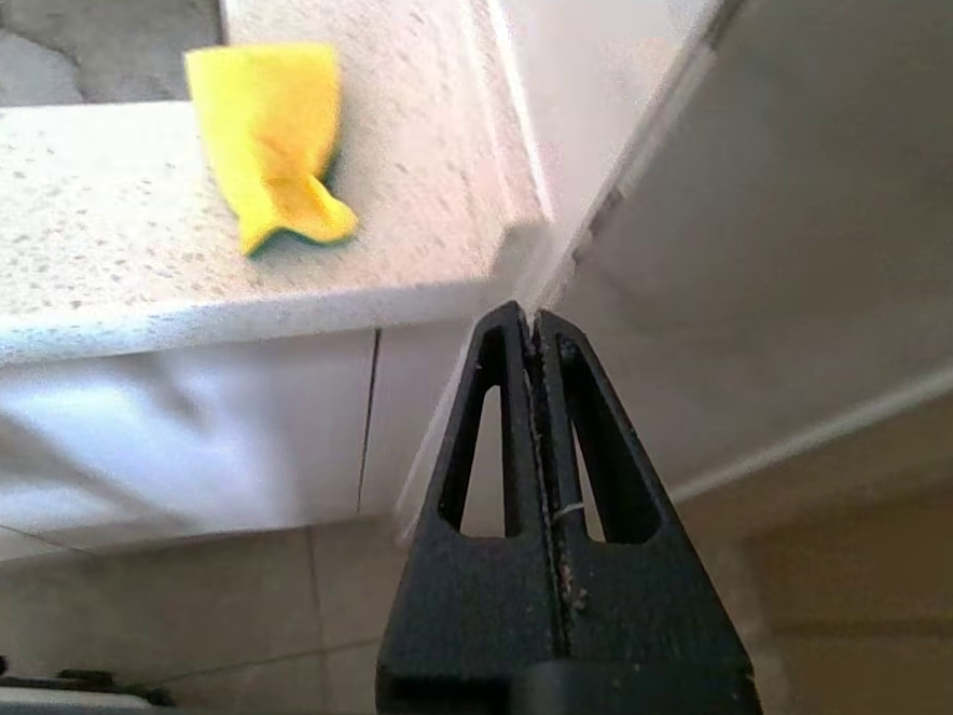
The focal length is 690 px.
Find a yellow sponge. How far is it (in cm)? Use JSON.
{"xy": [266, 85], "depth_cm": 27.0}
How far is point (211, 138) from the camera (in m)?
0.259
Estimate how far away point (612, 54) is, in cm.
20.7
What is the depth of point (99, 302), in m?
0.243
